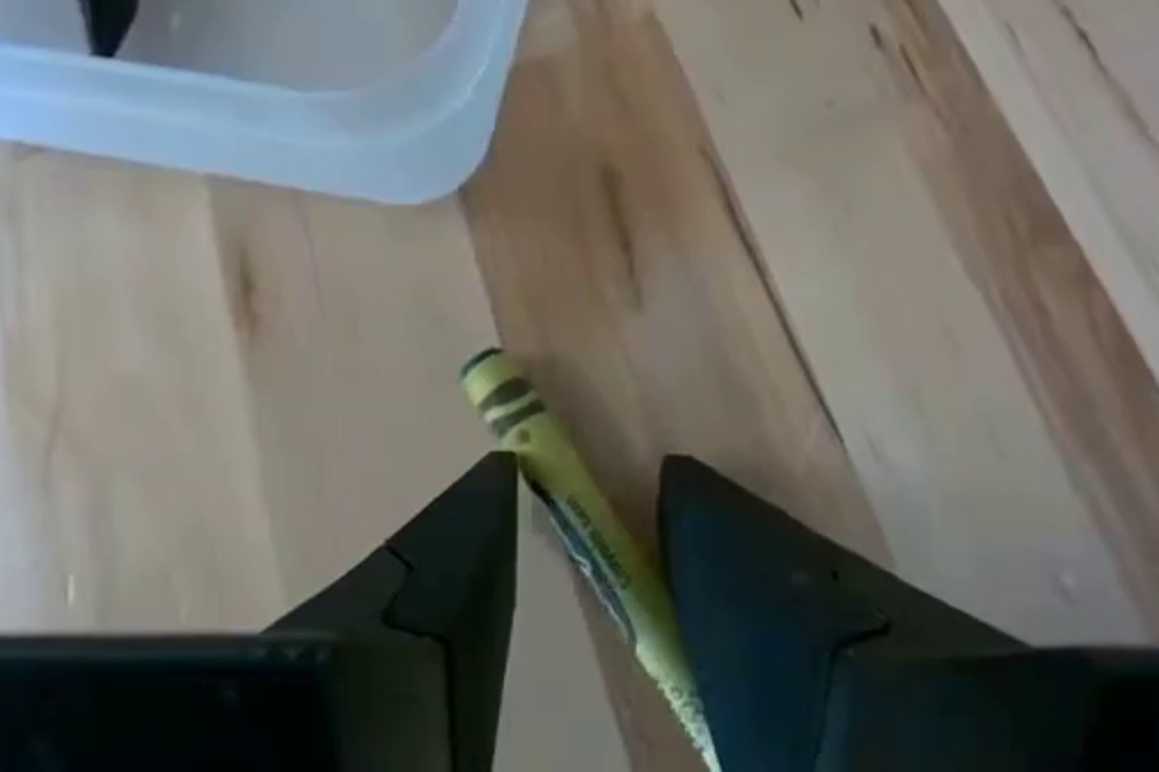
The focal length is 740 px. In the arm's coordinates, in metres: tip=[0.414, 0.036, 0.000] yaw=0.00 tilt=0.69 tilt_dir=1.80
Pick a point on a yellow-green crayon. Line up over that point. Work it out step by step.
Yellow-green crayon: pixel (537, 440)
Going straight down, the gripper lands at: (605, 498)
Error right in the image ≈ -0.009 m
Error up in the image ≈ 0.008 m
Image right, in the arm's axes = (cos(yaw), sin(yaw)) = (cos(0.00), sin(0.00)) = (1.000, 0.000)
Image up, in the arm's axes = (-sin(yaw), cos(yaw)) = (0.000, 1.000)
Move = error right × image right + error up × image up = -0.009 × (1.000, 0.000) + 0.008 × (0.000, 1.000) = (-0.009, 0.008) m
Target = tip + move = (0.414, 0.036) + (-0.009, 0.008) = (0.405, 0.044) m
Distance to move = √((-0.009)² + 0.008²) = 0.012 m
Lined up already (within 0.02 m)? 0.012 < 0.02, so yes
